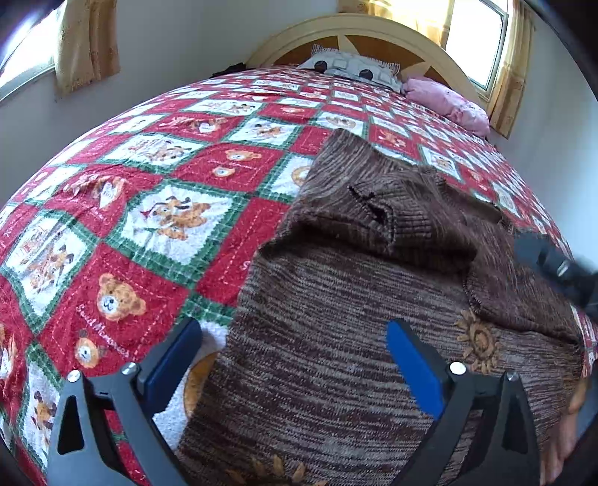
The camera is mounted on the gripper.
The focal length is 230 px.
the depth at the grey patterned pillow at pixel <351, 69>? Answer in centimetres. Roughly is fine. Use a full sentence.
The camera is separated from the grey patterned pillow at pixel <351, 69> by 89 centimetres.
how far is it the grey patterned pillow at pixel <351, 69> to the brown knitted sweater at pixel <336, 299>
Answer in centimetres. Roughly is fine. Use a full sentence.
The grey patterned pillow at pixel <351, 69> and the brown knitted sweater at pixel <336, 299> sit about 130 centimetres from each other.
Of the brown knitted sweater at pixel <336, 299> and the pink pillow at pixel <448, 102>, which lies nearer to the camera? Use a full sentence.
From the camera's viewpoint, the closer of the brown knitted sweater at pixel <336, 299> and the pink pillow at pixel <448, 102> is the brown knitted sweater.
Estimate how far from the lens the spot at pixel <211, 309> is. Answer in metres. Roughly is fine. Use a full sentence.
The spot at pixel <211, 309> sits 0.11 metres from the camera.
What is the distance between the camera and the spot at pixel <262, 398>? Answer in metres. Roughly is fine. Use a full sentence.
The range from the camera to the spot at pixel <262, 398> is 0.08 metres.
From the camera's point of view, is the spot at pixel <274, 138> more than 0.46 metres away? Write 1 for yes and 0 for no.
0
